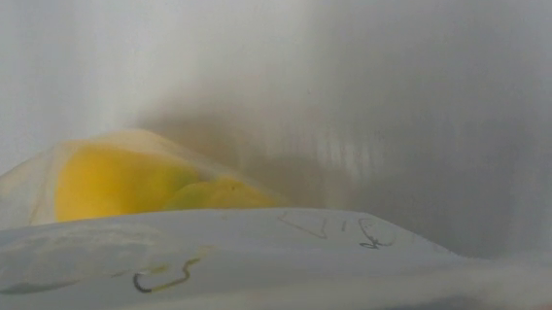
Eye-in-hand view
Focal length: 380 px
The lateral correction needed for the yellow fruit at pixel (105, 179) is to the left.
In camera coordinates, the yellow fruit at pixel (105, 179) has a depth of 16.1 cm.
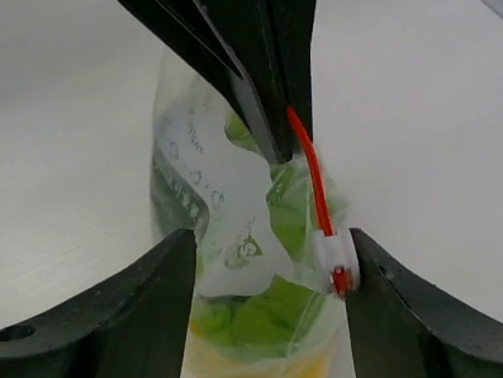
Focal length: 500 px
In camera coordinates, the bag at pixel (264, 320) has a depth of 18.7 cm.
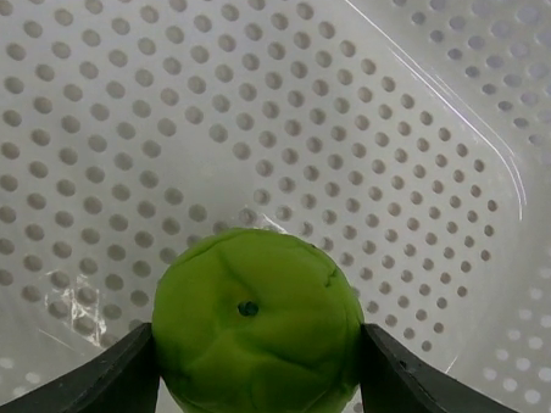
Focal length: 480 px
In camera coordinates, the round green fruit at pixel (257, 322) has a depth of 12.6 cm.
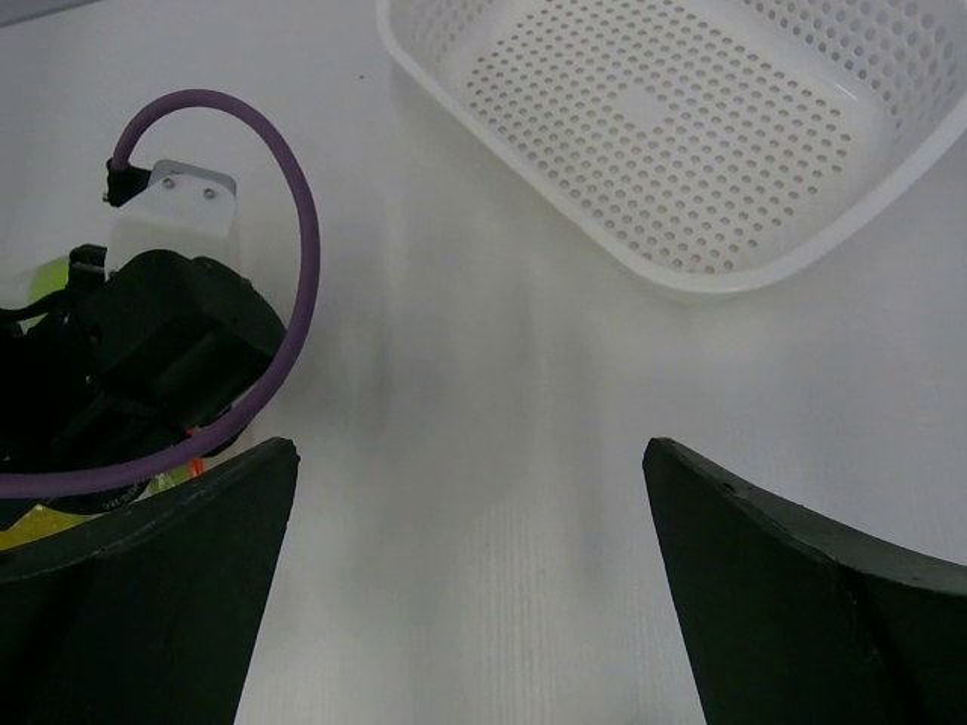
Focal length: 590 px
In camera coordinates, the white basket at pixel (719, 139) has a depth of 41.0 cm.
